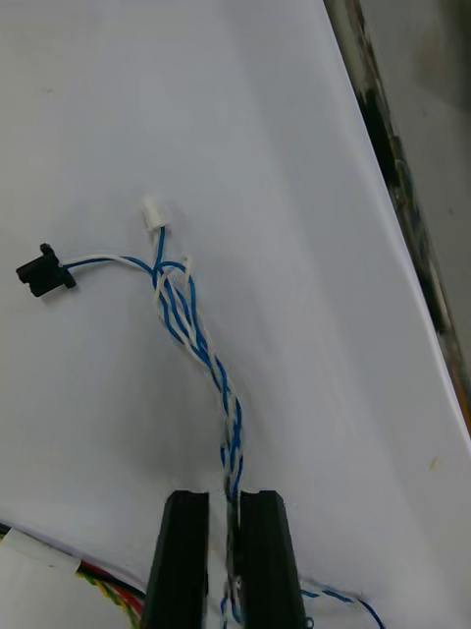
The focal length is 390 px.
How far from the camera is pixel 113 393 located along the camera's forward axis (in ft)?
0.360

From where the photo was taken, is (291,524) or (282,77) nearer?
(282,77)

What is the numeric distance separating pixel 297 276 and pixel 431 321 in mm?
42

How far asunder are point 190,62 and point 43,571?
0.153 meters

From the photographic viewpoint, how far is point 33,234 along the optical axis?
0.328 feet

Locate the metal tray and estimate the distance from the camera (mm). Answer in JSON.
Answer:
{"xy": [391, 147], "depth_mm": 100}

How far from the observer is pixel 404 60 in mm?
85

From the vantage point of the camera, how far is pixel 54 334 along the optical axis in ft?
0.346

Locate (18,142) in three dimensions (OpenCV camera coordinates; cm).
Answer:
(-5.2, -4.3, 9.5)

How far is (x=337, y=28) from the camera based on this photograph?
0.309 ft

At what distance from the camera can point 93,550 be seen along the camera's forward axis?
0.393 feet

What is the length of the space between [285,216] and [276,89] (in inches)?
1.23

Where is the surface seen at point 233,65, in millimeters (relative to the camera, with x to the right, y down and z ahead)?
(1, -62, 95)

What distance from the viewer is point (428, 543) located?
0.127 m

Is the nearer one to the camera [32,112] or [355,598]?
[32,112]

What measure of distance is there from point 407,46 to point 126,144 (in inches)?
2.67

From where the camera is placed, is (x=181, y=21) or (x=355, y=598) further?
(x=355, y=598)

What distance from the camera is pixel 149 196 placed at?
10.0cm
